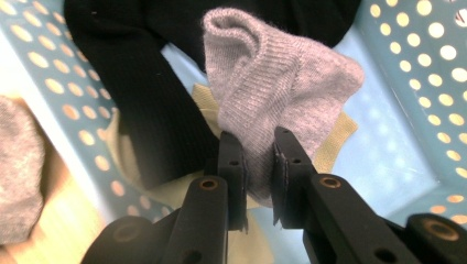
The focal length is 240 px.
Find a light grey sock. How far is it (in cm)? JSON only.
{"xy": [21, 146], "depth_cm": 18.6}
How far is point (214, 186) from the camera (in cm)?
7.1
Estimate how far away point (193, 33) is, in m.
0.170
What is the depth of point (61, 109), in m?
0.115
